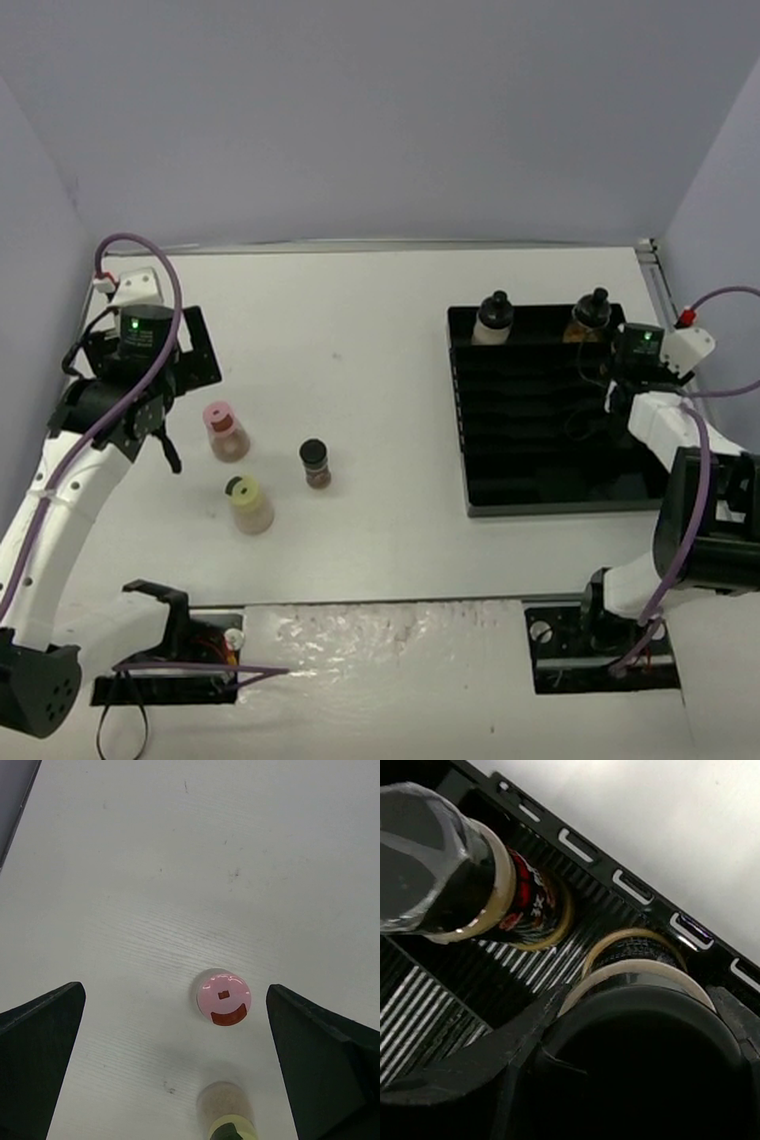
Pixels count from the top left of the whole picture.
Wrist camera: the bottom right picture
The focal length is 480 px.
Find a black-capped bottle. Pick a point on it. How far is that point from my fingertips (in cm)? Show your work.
Where the fingertips would meet: at (638, 997), depth: about 14.9 cm
Black-capped bottle: at (642, 1104), depth: about 8.2 cm
Ahead = object depth - fingertip depth = 8.2 - 14.9 = -6.7 cm
Right of the fingertips: about 0.1 cm
Down from the fingertips: about 0.9 cm
Straight-line distance = sqrt(ahead^2 + right^2 + down^2) = sqrt((-6.7)^2 + 0.1^2 + 0.9^2) = 6.8 cm
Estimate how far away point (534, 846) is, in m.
0.230
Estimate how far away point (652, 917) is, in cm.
17.4
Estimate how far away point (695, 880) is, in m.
0.223
